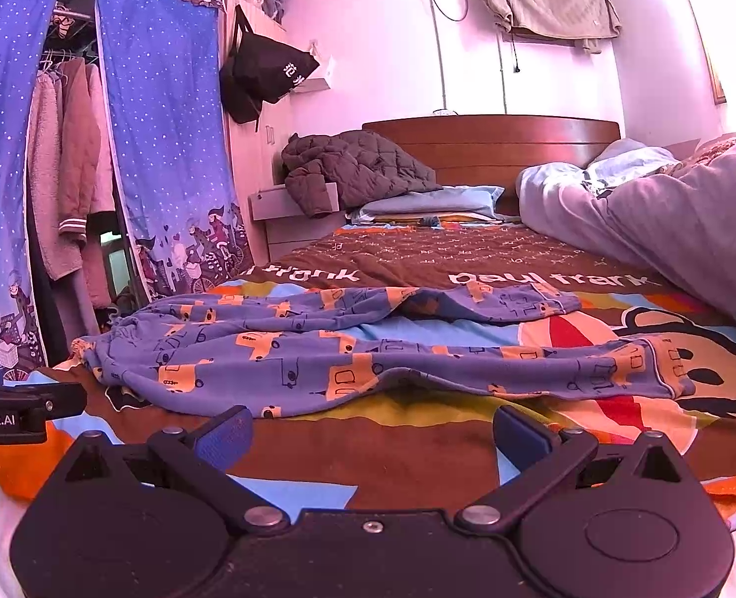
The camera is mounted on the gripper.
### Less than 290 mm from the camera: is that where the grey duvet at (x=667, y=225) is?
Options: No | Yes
No

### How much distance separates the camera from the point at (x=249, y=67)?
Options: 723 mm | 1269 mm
1269 mm

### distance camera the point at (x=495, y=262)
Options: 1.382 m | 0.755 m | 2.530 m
0.755 m

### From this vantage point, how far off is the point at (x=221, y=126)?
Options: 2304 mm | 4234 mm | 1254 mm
1254 mm

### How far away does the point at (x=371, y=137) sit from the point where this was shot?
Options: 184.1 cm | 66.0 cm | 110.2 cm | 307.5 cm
184.1 cm

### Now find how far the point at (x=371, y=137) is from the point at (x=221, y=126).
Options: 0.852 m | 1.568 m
0.852 m

